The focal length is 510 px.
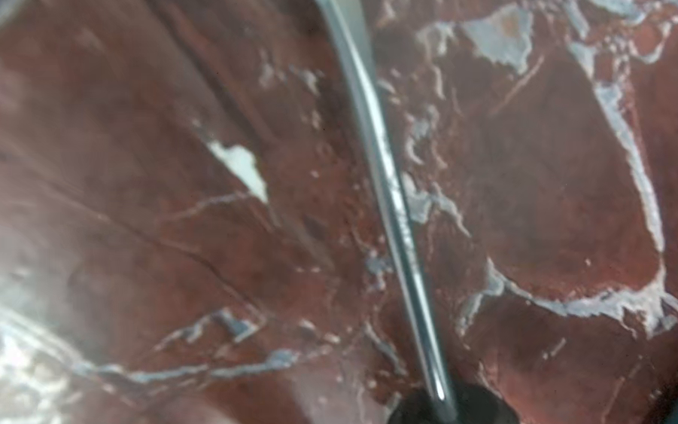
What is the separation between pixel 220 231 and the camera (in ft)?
0.288

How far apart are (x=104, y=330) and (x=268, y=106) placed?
0.041 meters

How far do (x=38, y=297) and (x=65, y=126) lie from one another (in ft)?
0.077

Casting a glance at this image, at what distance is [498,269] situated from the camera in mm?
101

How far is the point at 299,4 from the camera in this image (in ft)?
0.272

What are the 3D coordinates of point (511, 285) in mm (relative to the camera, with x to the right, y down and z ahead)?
(37, 14, 102)

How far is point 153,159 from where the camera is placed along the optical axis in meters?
0.084

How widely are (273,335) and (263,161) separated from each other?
0.028 meters

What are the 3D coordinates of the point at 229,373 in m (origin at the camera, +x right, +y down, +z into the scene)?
(-0.018, 0.027, 0.093)

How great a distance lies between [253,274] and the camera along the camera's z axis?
0.090 m

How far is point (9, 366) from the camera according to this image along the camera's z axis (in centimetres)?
8.6

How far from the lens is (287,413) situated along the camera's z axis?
97 millimetres

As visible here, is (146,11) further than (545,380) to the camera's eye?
No

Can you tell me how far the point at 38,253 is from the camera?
84mm

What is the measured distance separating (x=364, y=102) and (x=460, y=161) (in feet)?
0.072

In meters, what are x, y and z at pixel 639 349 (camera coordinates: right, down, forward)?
(0.078, 0.033, 0.116)

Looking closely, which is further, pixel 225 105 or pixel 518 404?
pixel 518 404

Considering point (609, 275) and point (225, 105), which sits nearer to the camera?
point (225, 105)

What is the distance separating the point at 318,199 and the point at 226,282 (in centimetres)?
2.0

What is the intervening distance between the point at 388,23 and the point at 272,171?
1.13 inches

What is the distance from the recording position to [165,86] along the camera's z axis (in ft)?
0.269
